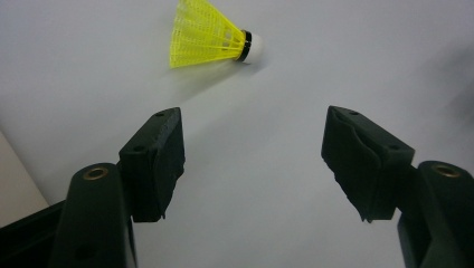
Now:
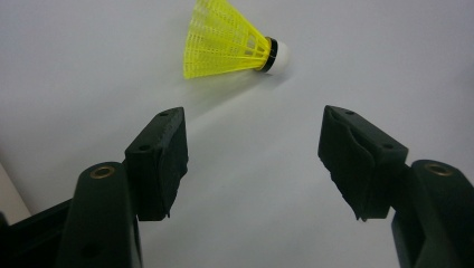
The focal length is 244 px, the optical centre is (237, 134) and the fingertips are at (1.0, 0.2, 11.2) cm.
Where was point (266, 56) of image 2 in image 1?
[242, 46]
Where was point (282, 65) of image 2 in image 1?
[256, 54]
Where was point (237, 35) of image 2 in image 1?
[215, 27]
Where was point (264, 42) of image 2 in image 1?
[239, 34]
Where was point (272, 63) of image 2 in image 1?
[247, 52]
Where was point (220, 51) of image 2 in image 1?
[200, 42]
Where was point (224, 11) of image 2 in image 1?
[201, 6]
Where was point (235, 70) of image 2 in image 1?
[215, 60]
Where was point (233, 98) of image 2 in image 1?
[214, 85]
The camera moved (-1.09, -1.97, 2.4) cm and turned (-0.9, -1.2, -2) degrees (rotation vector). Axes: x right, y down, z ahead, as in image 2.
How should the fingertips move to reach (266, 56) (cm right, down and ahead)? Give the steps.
Match in image 1: (242, 46)
Lens distortion: small
With the camera's turn undone = (242, 46) rotated by (0.9, 1.2, 2) degrees = (250, 42)
Shift in x = 250 - 266 = -16 px
Pixels from centre = 250 - 237 = 13 px
Depth = (focal length · move right - pixels from centre · move ahead) / shift = (244 · (-1.09) - 13 · 2.4) / (-16) = (-265.96 - 31.2) / (-16) = -297.16 / (-16) = 18.6 cm
Right of the camera = (x - centre x) · depth / focal length = (266 - 237) · 18.6 / 244 = 2.2 cm
Down from the camera = (y - centre y) · depth / focal length = (56 - 134) · 18.6 / 244 = -5.9 cm
Offset = (right, down, depth) - fingertips = (2.2, -5.9, 18.6) - (1.0, 0.2, 11.2) = (1.2, -6.1, 7.4) cm
Between the fingers? no
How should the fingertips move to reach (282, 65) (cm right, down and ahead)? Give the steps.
Match in image 1: (256, 54)
Lens distortion: small
With the camera's turn undone = (256, 54) rotated by (0.9, 1.2, 2) degrees = (264, 50)
Shift in x = 264 - 282 = -18 px
Pixels from centre = 264 - 237 = 27 px
Depth = (focal length · move right - pixels from centre · move ahead) / shift = (244 · (-1.09) - 27 · 2.4) / (-18) = (-265.96 - 64.8) / (-18) = -330.76 / (-18) = 18.4 cm
Right of the camera = (x - centre x) · depth / focal length = (282 - 237) · 18.4 / 244 = 3.4 cm
Down from the camera = (y - centre y) · depth / focal length = (65 - 134) · 18.4 / 244 = -5.2 cm
Offset = (right, down, depth) - fingertips = (3.4, -5.2, 18.4) - (1.0, 0.2, 11.2) = (2.4, -5.4, 7.2) cm
Between the fingers? no
